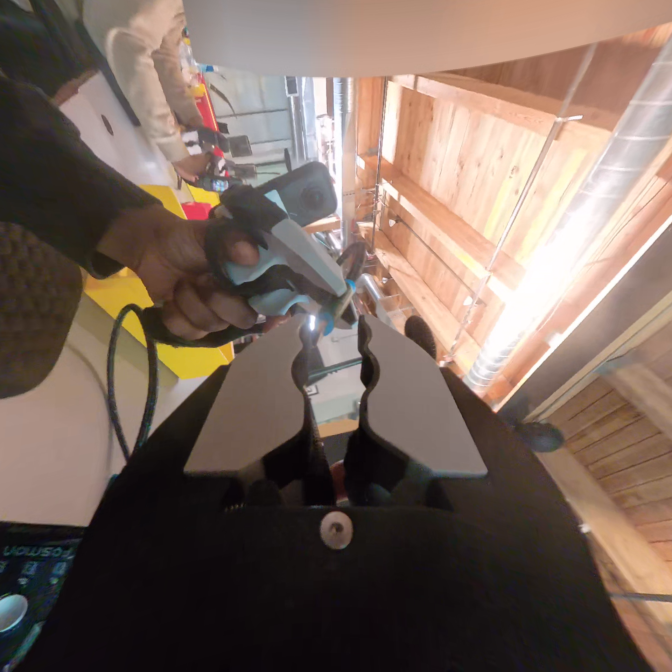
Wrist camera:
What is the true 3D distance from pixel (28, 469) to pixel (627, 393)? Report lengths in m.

They're about 2.95 meters apart.

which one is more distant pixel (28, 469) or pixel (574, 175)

It's pixel (574, 175).

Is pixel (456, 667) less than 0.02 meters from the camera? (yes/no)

No

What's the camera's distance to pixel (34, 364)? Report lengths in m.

It's about 0.23 meters away.

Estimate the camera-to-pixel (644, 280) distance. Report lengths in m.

It's roughly 1.29 meters from the lens.

